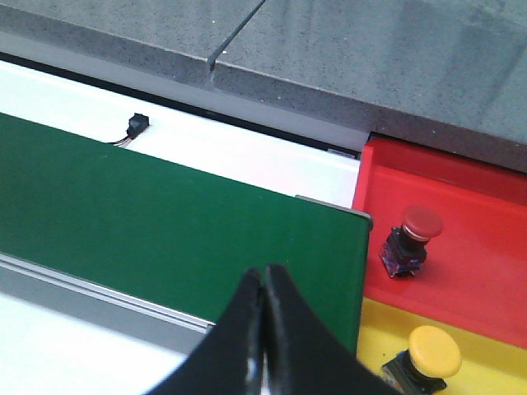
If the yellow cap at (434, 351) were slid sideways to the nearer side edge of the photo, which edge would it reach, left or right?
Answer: Right.
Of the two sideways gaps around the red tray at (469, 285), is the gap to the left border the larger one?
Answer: Yes.
